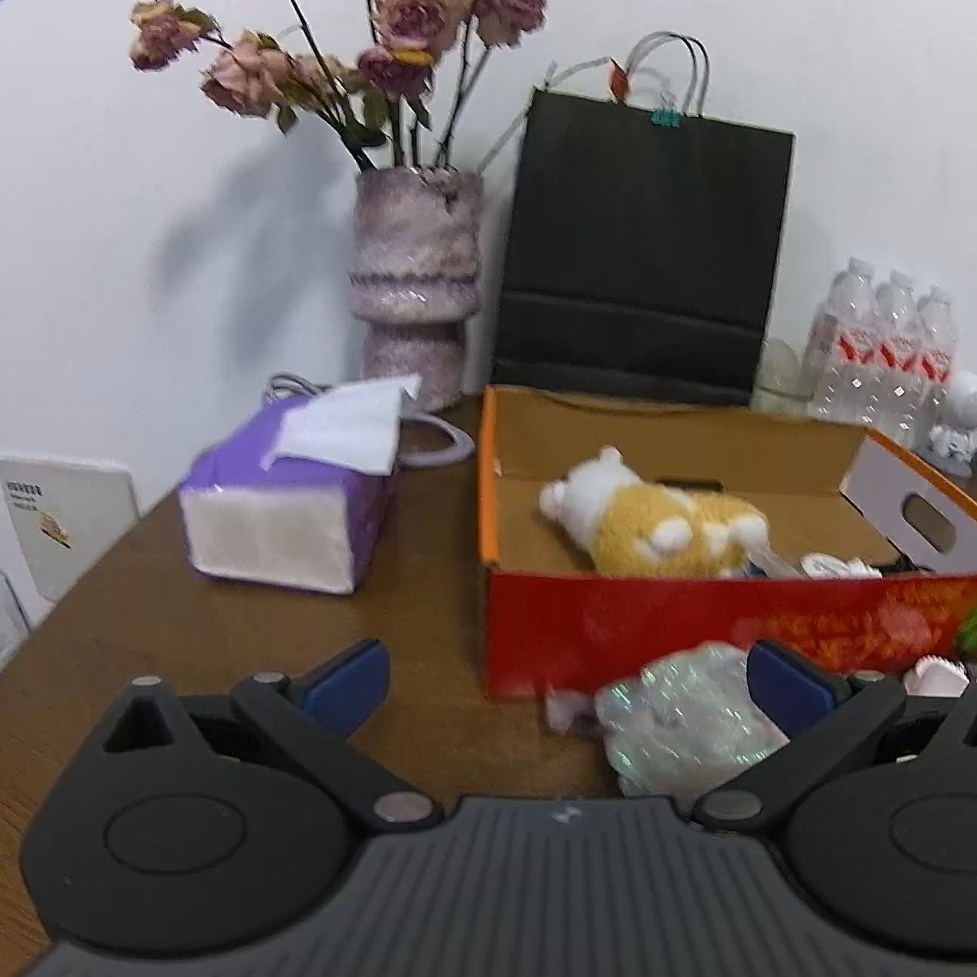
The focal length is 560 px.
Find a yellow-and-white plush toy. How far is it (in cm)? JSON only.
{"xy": [637, 527], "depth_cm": 28.5}
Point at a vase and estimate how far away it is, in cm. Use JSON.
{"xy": [415, 266], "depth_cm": 45.9}
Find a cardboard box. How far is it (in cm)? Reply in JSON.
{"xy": [837, 490], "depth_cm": 47.6}
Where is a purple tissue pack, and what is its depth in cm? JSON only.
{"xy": [294, 520], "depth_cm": 25.9}
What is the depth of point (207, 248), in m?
0.545
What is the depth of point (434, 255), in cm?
46.3
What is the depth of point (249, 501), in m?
0.251
